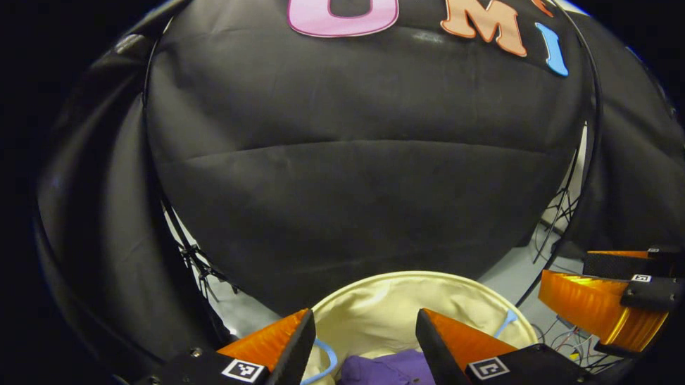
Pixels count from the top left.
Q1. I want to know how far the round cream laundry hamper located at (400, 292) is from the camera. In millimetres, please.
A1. 325 mm.

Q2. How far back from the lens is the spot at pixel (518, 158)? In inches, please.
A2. 18.1 in.

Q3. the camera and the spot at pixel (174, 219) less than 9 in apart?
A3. No.

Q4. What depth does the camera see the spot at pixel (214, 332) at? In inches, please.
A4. 17.5 in.

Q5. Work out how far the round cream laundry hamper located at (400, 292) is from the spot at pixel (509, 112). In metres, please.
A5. 0.556 m.

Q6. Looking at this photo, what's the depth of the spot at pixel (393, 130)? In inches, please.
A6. 17.5 in.

